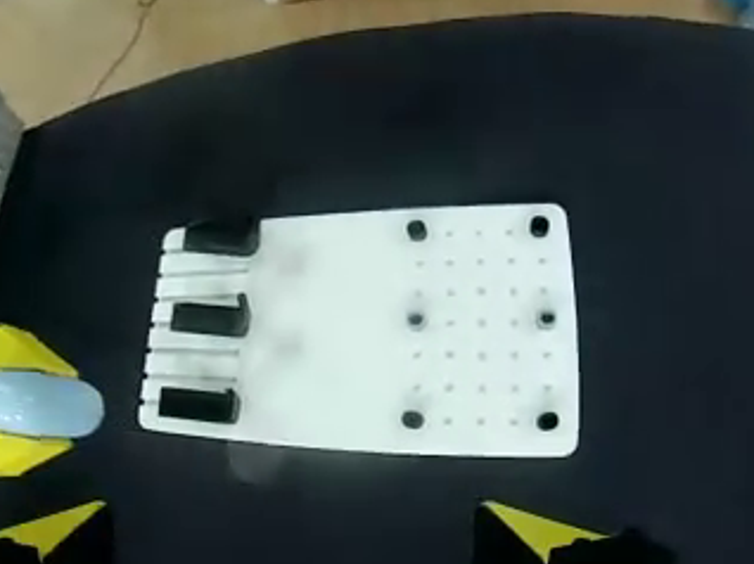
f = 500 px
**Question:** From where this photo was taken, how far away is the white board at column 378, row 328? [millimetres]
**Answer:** 311 millimetres

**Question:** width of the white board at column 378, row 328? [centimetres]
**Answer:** 15.5 centimetres

